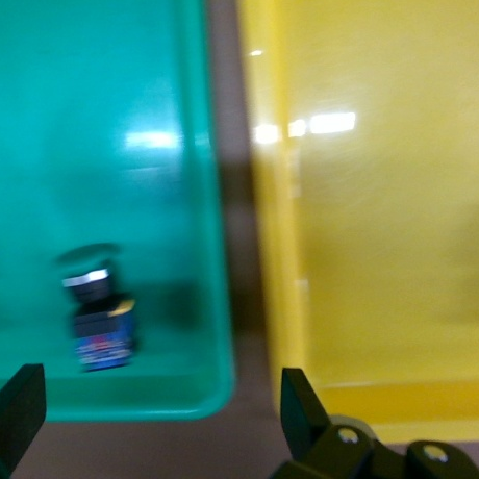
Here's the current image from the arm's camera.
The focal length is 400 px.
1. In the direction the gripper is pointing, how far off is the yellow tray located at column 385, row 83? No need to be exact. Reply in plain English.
The approach depth from the fingertips to the yellow tray located at column 385, row 83 is about 9 cm.
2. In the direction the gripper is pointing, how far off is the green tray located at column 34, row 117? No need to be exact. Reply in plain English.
The approach depth from the fingertips to the green tray located at column 34, row 117 is about 12 cm.
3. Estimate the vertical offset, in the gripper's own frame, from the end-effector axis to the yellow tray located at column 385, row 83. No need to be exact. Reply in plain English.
In the gripper frame, the vertical correction needed to align with the yellow tray located at column 385, row 83 is 14 cm up.
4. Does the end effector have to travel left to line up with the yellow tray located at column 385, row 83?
no
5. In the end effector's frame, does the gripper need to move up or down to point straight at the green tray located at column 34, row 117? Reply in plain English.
In gripper coordinates, pointing straight at the green tray located at column 34, row 117 requires the gripper to move up.
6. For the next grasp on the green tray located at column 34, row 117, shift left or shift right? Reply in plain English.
Compared with the jaws, the green tray located at column 34, row 117 is off to the left.
